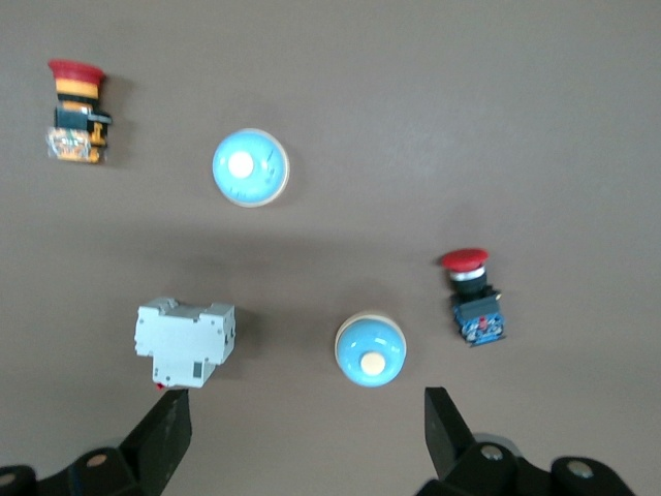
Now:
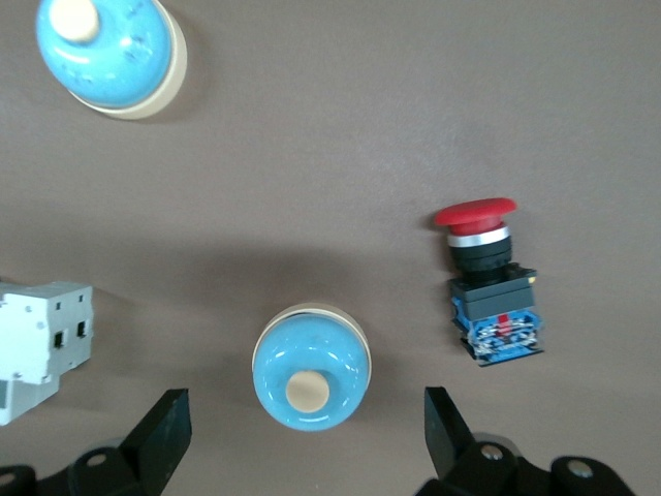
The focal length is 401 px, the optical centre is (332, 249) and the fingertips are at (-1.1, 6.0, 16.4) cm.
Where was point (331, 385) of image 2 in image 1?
[385, 360]
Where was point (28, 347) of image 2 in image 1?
[213, 344]
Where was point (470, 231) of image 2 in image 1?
[463, 270]
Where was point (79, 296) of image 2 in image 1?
[230, 312]
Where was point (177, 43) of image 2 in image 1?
[286, 165]
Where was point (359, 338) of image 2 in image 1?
[399, 333]
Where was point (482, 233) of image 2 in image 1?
[470, 271]
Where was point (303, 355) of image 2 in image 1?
[368, 343]
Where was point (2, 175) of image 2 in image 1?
[181, 242]
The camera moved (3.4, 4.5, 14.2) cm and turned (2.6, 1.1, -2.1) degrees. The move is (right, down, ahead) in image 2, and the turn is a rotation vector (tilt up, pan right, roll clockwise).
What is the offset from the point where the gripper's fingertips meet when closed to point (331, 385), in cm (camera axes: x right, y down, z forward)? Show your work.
In image 1: (385, 360)
Lens distortion: small
With the camera's turn undone = (385, 360) rotated by (-2.6, -1.1, 2.1) degrees = (373, 381)
Parallax in x = 373 - 331 = 42 px
Pixels from centre = 373 - 332 = 41 px
Depth = (focal length · move right - pixels from centre · move ahead) / parallax = (401 · 3.4 - 41 · 14.2) / 42 = (1363.4 - 582.2) / 42 = 781.2 / 42 = 18.6 cm
Right of the camera = (x - centre x) · depth / focal length = (331 - 332) · 18.6 / 401 = 0.0 cm
Down from the camera = (y - centre y) · depth / focal length = (385 - 249) · 18.6 / 401 = 6.3 cm
Offset = (right, down, depth) - fingertips = (0.0, 6.3, 18.6) - (-1.1, 6.0, 16.4) = (1.1, 0.3, 2.2) cm
Would the fingertips close on that exact spot? no
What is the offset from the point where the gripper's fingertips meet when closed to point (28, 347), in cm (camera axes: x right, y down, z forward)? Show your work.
In image 1: (213, 344)
Lens distortion: small
With the camera's turn undone = (213, 344) rotated by (-2.6, -1.1, 2.1) degrees = (199, 359)
Parallax in x = 199 - 28 = 171 px
Pixels from centre = 199 - 332 = -133 px
Depth = (focal length · move right - pixels from centre · move ahead) / parallax = (401 · 3.4 - (-133) · 14.2) / 171 = (1363.4 - (-1888.6)) / 171 = 3252 / 171 = 19.0 cm
Right of the camera ≈ -14.6 cm
Down from the camera ≈ 4.7 cm
Offset = (right, down, depth) - fingertips = (-14.6, 4.7, 19.0) - (-1.1, 6.0, 16.4) = (-13.5, -1.3, 2.6) cm
Would the fingertips close on that exact spot? no
